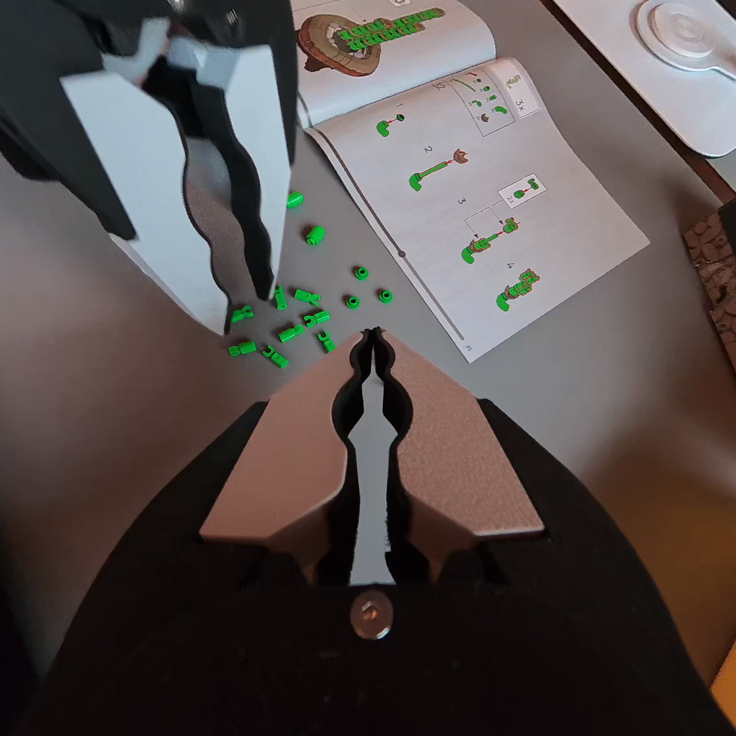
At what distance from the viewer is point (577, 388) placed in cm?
22.1

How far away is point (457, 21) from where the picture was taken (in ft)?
0.903

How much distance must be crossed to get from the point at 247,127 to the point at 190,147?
0.097 m

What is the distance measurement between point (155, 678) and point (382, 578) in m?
0.156

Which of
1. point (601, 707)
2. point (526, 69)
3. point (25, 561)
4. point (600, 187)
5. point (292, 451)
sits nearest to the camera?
point (601, 707)

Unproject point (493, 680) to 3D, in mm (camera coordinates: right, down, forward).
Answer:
(16, 38, 44)

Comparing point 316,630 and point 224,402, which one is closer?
point 316,630

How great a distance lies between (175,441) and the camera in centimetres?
18.6

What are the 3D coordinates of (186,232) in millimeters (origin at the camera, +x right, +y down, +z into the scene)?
(-62, -47, 126)

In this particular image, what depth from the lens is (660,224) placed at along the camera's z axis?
26.2 cm

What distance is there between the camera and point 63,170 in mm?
93

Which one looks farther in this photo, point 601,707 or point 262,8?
point 262,8

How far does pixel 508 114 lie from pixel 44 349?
0.334 m

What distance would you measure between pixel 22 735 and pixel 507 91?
14.37 inches

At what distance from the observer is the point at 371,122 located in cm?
24.6

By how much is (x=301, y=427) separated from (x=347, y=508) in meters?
0.023

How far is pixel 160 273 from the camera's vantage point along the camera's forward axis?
0.127 meters

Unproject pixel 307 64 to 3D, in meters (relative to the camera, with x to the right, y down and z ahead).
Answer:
(-0.041, -0.209, 0.248)

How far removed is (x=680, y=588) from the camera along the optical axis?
19.7 centimetres

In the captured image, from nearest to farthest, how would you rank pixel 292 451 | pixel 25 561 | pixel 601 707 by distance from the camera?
pixel 601 707 → pixel 292 451 → pixel 25 561

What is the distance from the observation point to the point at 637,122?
0.286 metres

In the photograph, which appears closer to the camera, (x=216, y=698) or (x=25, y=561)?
(x=216, y=698)

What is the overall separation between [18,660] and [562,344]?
30.4 cm
